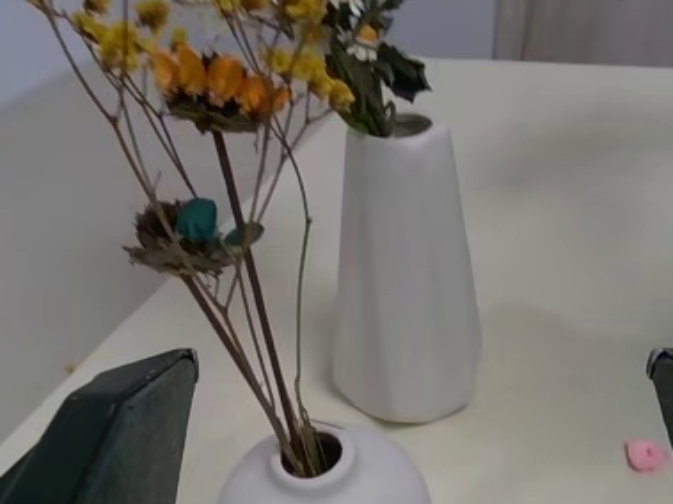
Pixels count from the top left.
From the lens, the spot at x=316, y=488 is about 8 inches away.
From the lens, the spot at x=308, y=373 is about 15 inches away.
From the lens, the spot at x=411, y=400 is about 13 inches away.
